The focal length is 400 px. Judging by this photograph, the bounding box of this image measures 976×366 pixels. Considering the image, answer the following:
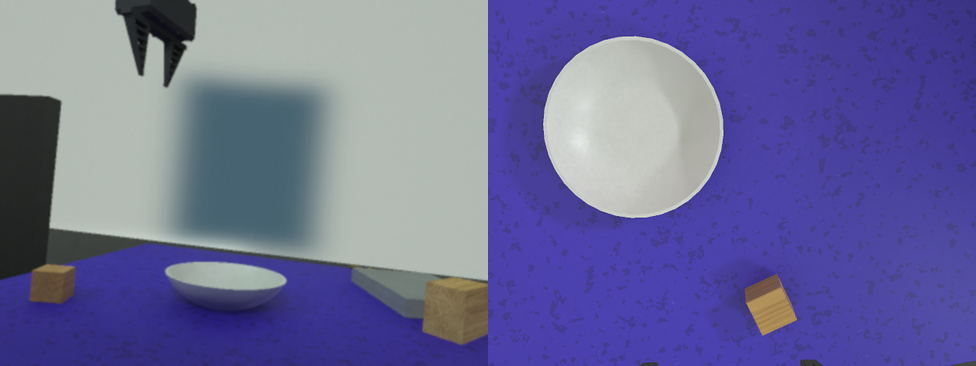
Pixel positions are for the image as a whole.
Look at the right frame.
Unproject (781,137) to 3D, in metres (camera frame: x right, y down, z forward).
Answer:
(0.048, -0.043, 0.377)

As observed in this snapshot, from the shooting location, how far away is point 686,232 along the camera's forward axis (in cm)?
38.8

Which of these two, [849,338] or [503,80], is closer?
[503,80]

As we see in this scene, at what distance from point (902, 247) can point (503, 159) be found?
39.7 centimetres

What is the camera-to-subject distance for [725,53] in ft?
1.206

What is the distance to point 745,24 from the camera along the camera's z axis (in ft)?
1.196

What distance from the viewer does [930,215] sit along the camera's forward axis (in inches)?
15.18

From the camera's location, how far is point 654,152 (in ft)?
1.229

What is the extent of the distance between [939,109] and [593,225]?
349mm

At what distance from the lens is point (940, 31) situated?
0.365 metres

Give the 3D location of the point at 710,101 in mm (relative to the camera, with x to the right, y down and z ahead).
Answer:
(-19, -71, 344)

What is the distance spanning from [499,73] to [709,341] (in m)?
0.327

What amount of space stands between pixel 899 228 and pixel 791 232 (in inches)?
4.16

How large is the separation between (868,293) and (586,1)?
388mm

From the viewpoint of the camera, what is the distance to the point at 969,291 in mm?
395

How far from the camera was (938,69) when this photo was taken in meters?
0.369

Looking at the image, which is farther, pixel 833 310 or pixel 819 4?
pixel 833 310

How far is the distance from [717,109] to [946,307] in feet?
0.988

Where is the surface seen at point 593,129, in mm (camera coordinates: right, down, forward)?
(-129, -50, 370)

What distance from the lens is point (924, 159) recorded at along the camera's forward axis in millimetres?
379
